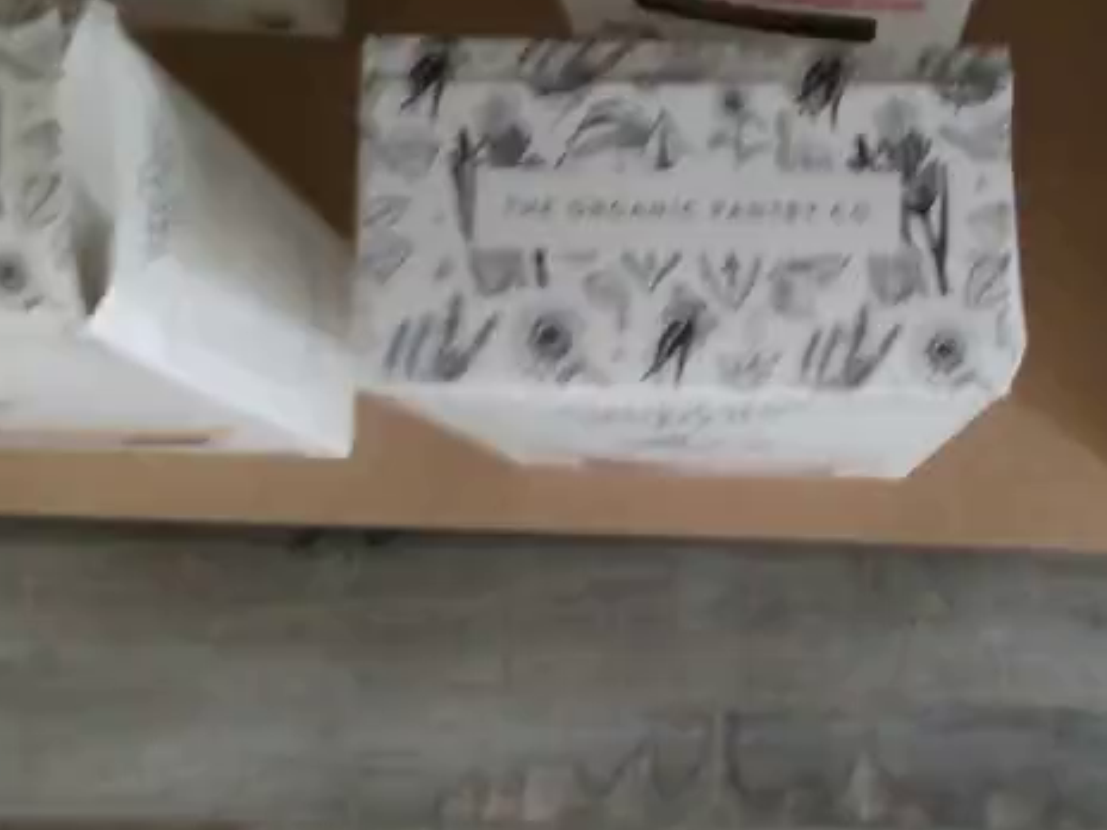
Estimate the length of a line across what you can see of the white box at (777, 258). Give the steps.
Actual span ≈ 11.8 cm
Edges: (361, 246), (1017, 266)
Apparent span = √((1017 - 361)² + (266 - 246)²) = 656 px
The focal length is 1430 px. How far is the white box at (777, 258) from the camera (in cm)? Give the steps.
Distance = focal length · actual span / apparent span = 1430 · 11.8 / 656 = 25.7 cm
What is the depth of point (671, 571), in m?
0.505
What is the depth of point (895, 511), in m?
0.436
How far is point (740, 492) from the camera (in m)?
0.434
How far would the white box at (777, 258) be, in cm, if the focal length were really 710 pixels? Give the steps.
Distance = focal length · actual span / apparent span = 710 · 11.8 / 656 = 12.8 cm
